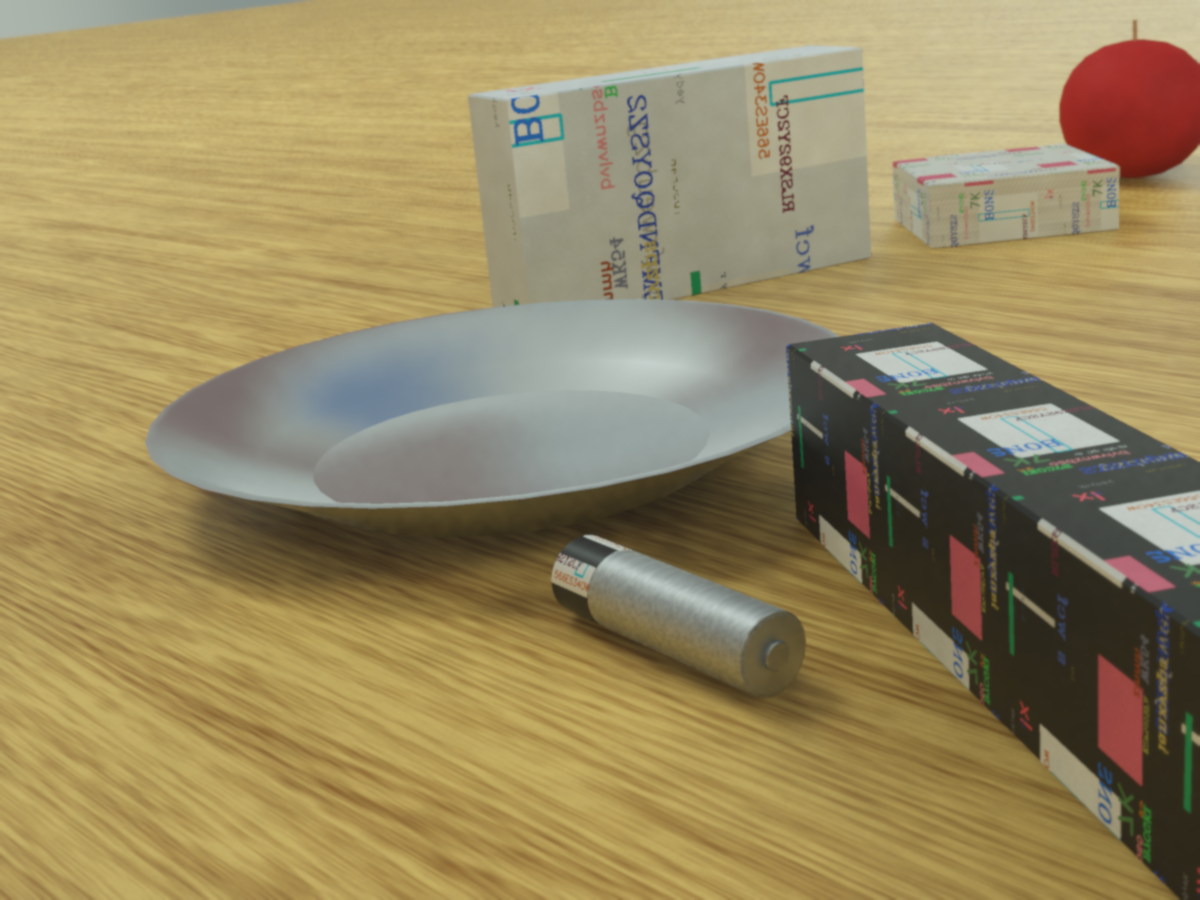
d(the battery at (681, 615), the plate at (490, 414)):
20.2 cm
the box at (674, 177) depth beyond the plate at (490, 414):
13.4 cm
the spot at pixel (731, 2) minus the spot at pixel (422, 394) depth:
222.5 cm
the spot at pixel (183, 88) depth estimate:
207.6 cm
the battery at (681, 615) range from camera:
33.5 cm
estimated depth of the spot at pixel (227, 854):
29.0 cm
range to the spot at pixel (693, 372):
52.9 cm
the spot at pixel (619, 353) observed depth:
55.3 cm
